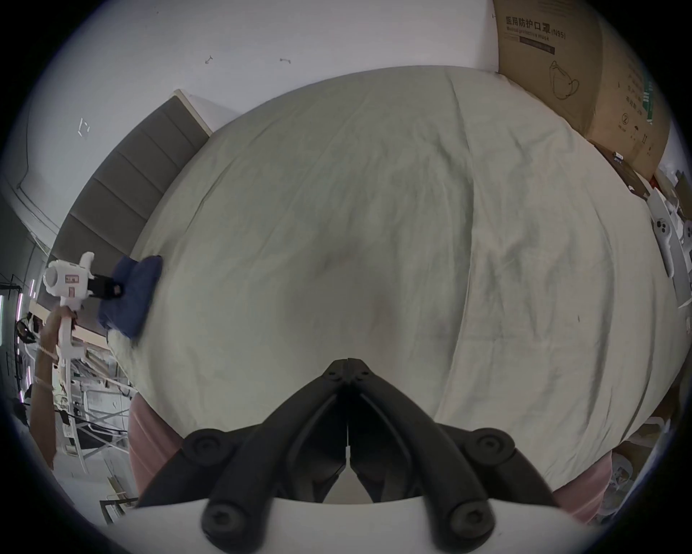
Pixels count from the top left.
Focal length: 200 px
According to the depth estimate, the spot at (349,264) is 189mm from the camera.
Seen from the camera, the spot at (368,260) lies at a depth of 185mm.
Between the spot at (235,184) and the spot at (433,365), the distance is 422mm.
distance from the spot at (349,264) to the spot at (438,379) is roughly 124mm
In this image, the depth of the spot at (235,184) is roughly 333mm.
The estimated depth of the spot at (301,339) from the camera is 173mm.
